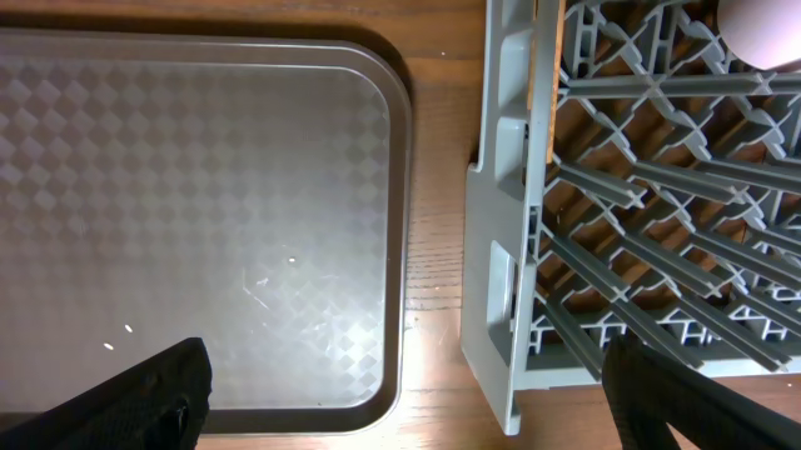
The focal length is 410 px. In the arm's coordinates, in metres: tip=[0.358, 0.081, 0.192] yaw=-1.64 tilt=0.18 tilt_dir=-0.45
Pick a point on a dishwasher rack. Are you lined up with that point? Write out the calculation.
Dishwasher rack: pixel (513, 188)
Where the gripper would land: (379, 197)
Gap right in the image ≈ 0.068 m
Gap up in the image ≈ 0.022 m
Image right, in the arm's axes = (cos(yaw), sin(yaw)) = (cos(-1.64), sin(-1.64)) = (-0.069, -0.998)
Image up, in the arm's axes = (-sin(yaw), cos(yaw)) = (0.998, -0.069)
Move = gap right * image right + gap up * image up = 0.068 * (-0.069, -0.998) + 0.022 * (0.998, -0.069) = (0.017, -0.069) m
Target = tip + move = (0.358, 0.081) + (0.017, -0.069) = (0.375, 0.012) m
Length of the move = sqrt(0.017^2 + (-0.069)^2) = 0.071 m
Lined up (within 0.02 m)? 0.071 >= 0.02, so no
